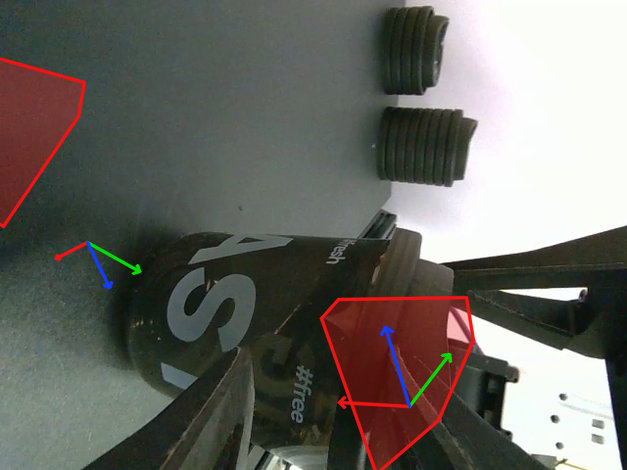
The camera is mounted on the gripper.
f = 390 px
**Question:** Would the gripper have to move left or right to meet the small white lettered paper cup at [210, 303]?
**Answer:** Left

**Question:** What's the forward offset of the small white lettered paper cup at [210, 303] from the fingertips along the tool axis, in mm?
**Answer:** Approx. 24 mm

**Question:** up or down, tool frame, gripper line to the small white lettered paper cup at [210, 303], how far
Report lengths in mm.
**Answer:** Up by 3 mm

